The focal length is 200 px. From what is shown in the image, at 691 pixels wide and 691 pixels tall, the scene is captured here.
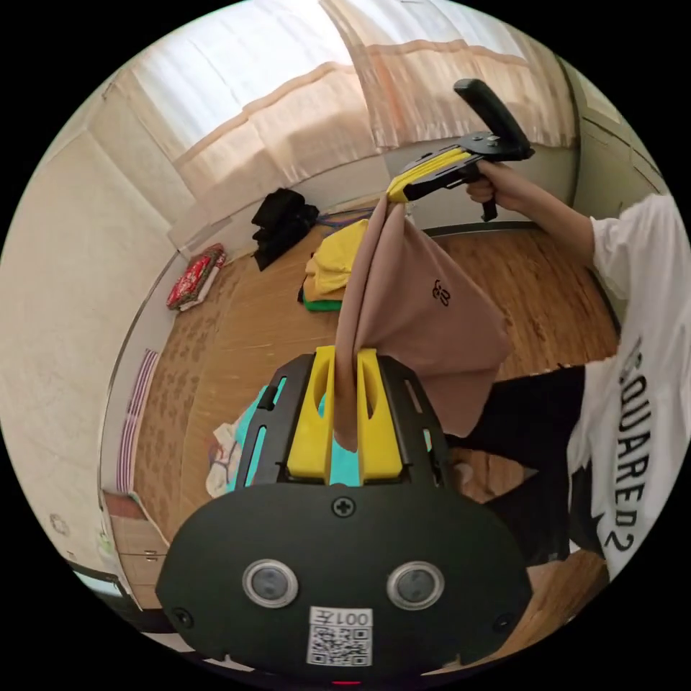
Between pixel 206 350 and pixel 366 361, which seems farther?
pixel 206 350

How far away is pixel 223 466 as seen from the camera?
1.743 ft

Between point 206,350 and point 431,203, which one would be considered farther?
point 431,203

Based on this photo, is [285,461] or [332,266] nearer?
[285,461]

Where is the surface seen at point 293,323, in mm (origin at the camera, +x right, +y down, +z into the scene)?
(-217, -102, 730)

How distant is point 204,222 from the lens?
1175 mm

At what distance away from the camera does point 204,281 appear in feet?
4.211

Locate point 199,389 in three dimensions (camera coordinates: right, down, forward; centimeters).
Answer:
(-74.2, 18.6, 81.5)

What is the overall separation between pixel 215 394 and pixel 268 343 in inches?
13.54

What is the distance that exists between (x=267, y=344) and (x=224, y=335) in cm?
37.0

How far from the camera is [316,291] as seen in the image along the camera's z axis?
22.48 inches

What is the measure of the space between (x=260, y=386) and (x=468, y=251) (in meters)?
1.488

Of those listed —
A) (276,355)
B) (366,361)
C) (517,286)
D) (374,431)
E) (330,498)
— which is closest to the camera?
(330,498)

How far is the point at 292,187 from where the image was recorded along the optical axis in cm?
92.9

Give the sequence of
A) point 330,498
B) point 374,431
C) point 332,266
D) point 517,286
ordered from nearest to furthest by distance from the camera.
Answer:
point 330,498 → point 374,431 → point 332,266 → point 517,286

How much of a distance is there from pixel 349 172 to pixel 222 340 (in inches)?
43.49

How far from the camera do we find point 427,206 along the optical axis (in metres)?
1.191

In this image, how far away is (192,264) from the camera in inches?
55.51

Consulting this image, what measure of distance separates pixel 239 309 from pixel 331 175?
886 mm

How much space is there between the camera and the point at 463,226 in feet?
4.091

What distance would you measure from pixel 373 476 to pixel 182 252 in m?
2.395

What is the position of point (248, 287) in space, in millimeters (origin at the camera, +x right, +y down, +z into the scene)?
(-579, -355, 1022)

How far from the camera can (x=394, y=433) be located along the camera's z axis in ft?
0.240
